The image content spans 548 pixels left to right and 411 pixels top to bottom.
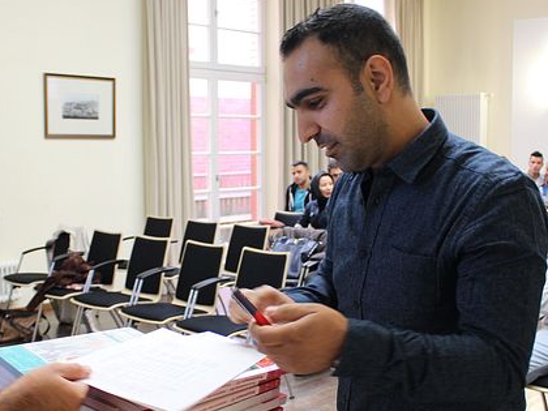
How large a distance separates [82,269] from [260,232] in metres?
1.43

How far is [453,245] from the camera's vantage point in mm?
1106

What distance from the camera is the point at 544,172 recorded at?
910 cm

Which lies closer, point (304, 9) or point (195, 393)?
point (195, 393)

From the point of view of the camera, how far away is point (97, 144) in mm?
6949

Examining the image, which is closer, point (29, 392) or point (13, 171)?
point (29, 392)

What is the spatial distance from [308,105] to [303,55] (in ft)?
0.28

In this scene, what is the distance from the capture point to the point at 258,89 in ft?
28.8

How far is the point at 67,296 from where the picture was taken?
5.15m

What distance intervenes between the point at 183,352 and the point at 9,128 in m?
5.54

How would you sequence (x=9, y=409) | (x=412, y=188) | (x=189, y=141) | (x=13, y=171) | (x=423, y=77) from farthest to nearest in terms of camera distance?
1. (x=423, y=77)
2. (x=189, y=141)
3. (x=13, y=171)
4. (x=412, y=188)
5. (x=9, y=409)

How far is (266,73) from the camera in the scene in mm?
8799

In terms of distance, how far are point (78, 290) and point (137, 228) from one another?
204cm

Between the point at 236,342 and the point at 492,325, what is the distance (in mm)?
546

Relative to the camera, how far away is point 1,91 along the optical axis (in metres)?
6.21

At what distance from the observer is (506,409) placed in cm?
118

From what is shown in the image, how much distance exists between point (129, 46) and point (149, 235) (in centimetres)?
209

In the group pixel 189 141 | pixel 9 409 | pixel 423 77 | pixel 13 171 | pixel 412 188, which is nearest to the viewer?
pixel 9 409

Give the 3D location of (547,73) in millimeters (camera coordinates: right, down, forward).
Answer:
(3967, -1914, 10054)

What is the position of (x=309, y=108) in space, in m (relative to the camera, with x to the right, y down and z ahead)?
(0.06, -0.17, 1.21)

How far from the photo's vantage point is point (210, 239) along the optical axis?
5903 mm

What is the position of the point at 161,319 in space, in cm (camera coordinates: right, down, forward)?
(-74, 74, 453)

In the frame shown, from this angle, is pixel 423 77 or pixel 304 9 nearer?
pixel 304 9
